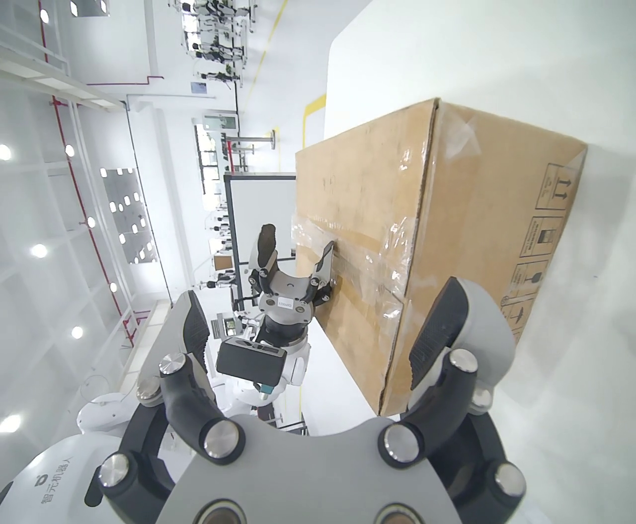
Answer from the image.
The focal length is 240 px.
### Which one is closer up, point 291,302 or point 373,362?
Point 373,362.

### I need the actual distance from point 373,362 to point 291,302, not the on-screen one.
4.9 in.

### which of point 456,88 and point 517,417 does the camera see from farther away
Point 456,88.

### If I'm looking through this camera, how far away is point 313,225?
13.9 in.

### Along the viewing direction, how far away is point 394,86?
16.0 in.

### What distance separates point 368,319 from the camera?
9.0 in.

